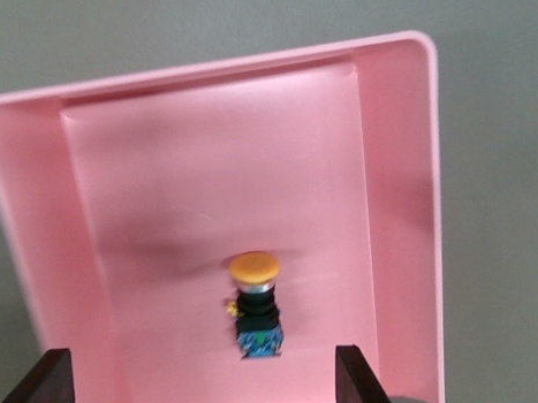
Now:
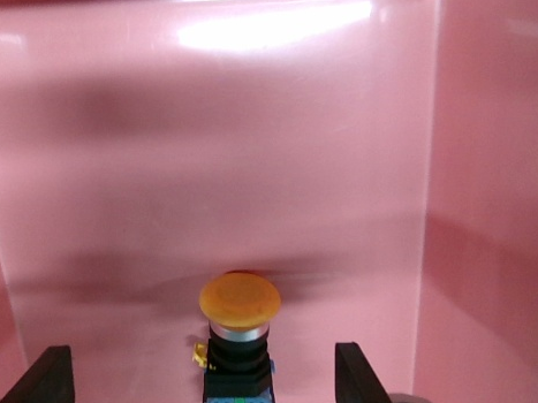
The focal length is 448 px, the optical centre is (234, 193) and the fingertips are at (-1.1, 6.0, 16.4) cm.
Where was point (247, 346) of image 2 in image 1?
[262, 296]
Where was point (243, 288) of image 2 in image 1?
[256, 260]
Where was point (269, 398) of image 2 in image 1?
[279, 331]
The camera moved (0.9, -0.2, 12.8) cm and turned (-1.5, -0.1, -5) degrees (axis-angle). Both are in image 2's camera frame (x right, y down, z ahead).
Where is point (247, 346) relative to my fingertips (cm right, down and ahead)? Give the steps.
Same point in image 1: (262, 296)
Lens distortion: small
Corrected for the turn = (262, 296) rotated by (1.5, 0.1, 5) degrees = (254, 286)
Disparity in y = 286 − 346 = -60 px
Pixels from centre = 286 − 193 = 93 px
Depth = (focal length × move down − pixels from centre × move ahead) ÷ disparity = (448 × (-0.2) − 93 × 12.8) ÷ (-60) = (-89.6 − 1190.4) ÷ (-60) = -1280 ÷ (-60) = 21.3 cm
Right of the camera ≈ 0.7 cm
Down from the camera ≈ 7.4 cm
Offset = (right, down, depth) − fingertips = (0.7, 7.4, 21.3) − (-1.1, 6.0, 16.4) = (1.8, 1.4, 4.9) cm
Would the fingertips close on that exact spot? no
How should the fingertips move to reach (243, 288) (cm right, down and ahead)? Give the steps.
Same point in image 1: (256, 260)
Lens distortion: small
Corrected for the turn = (256, 260) rotated by (1.5, 0.1, 5) degrees = (251, 250)
Disparity in y = 250 − 288 = -38 px
Pixels from centre = 250 − 193 = 57 px
Depth = (focal length × move down − pixels from centre × move ahead) ÷ disparity = (448 × (-0.2) − 57 × 12.8) ÷ (-38) = (-89.6 − 729.6) ÷ (-38) = -819.2 ÷ (-38) = 21.6 cm
Right of the camera = (x − centre x) × depth ÷ focal length = (243 − 234) × 21.6 ÷ 448 = 0.4 cm
Down from the camera = (y − centre y) × depth ÷ focal length = (288 − 193) × 21.6 ÷ 448 = 4.6 cm
Offset = (right, down, depth) − fingertips = (0.4, 4.6, 21.6) − (-1.1, 6.0, 16.4) = (1.5, -1.4, 5.2) cm
Would the fingertips close on that exact spot? no
